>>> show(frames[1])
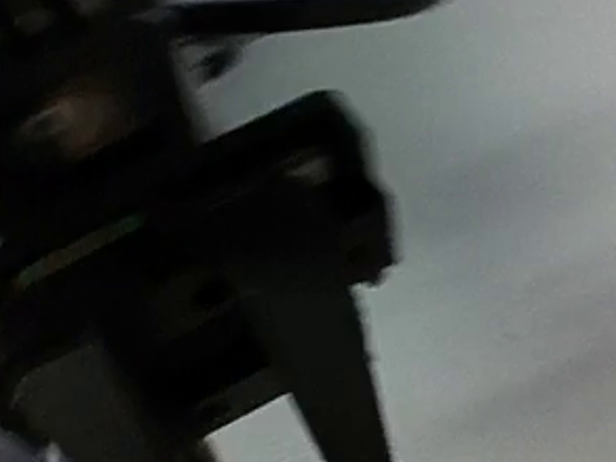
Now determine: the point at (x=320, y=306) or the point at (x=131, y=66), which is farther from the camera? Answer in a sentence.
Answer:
The point at (x=320, y=306) is further.
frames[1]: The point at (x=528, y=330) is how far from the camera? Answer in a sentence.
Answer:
The depth is 41.8 centimeters.
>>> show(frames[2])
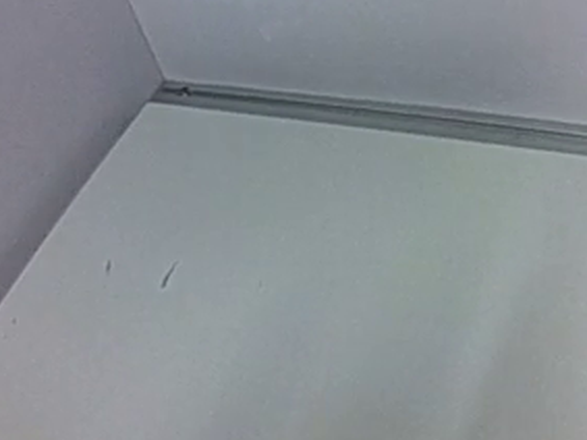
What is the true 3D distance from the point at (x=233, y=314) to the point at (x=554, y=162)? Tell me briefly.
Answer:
27.6 centimeters
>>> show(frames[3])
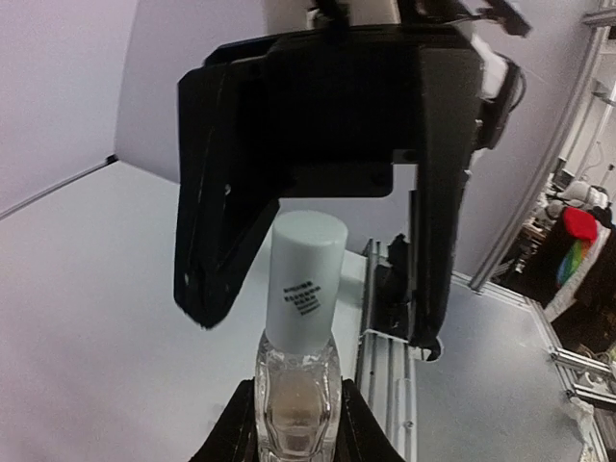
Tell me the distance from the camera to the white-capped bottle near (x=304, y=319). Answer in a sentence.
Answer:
It's 6.9 centimeters away.
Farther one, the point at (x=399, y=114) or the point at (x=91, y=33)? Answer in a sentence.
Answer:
The point at (x=91, y=33) is further.
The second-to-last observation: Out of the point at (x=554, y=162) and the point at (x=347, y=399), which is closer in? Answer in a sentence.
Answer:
The point at (x=347, y=399) is nearer the lens.
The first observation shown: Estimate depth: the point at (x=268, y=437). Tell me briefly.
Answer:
Roughly 44.0 centimeters.
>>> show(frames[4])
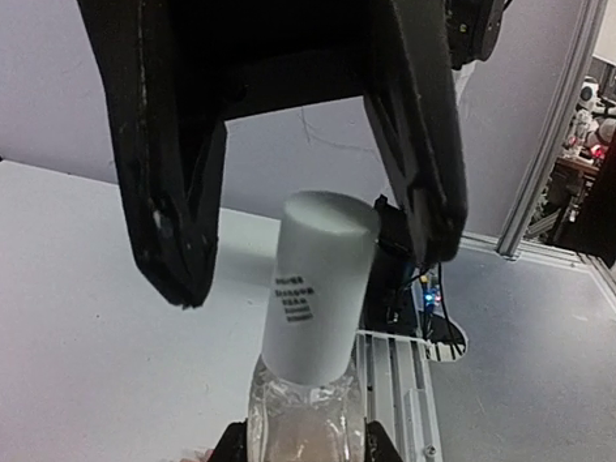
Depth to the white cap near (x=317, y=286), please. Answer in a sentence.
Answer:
The depth is 6.8 centimeters.
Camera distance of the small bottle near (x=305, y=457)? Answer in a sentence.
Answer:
That's 7.1 centimeters.
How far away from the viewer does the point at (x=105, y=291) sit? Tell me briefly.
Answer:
Around 52.6 centimeters.
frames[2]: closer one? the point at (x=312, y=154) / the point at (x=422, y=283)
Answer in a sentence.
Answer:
That's the point at (x=422, y=283).
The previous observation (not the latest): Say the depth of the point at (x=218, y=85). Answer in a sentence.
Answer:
The depth is 9.5 centimeters.
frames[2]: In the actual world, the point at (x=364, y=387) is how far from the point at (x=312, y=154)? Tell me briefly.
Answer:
Straight line: 23.3 centimeters.
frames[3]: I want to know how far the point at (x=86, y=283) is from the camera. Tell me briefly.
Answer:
Roughly 43.2 centimeters from the viewpoint.
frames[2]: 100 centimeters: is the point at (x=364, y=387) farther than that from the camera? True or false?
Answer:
False.
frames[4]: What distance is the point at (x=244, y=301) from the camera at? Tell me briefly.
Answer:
About 57.2 centimeters from the camera.
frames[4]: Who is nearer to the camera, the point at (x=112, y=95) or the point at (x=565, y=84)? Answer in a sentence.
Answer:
It's the point at (x=112, y=95).
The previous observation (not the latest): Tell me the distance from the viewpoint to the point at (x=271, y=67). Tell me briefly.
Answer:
10.1 centimeters.
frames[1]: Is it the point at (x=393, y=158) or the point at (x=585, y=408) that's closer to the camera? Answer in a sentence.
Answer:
It looks like the point at (x=585, y=408) is nearer.
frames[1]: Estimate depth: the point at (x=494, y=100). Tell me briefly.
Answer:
Looks like 52.0 centimeters.
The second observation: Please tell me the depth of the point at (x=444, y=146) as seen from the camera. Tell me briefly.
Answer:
Around 58.4 centimeters.
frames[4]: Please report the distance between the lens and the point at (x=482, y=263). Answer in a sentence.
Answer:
It's 74.6 centimeters away.
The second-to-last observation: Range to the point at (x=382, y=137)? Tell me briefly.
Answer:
Somewhere near 11.2 centimeters.
